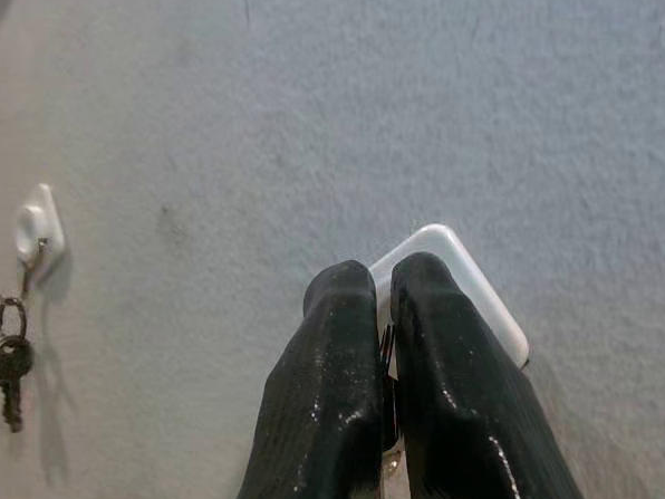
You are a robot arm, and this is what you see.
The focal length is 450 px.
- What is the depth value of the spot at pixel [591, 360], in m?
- I'd estimate 0.095 m.
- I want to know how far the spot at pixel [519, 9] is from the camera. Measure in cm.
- I'd say 10.2 cm.
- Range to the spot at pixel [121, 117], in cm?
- 20.1 cm, roughly.
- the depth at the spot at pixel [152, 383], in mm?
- It's roughly 192 mm from the lens.
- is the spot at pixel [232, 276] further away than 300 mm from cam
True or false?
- false
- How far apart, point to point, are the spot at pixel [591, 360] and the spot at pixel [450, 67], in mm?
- Roughly 75 mm.
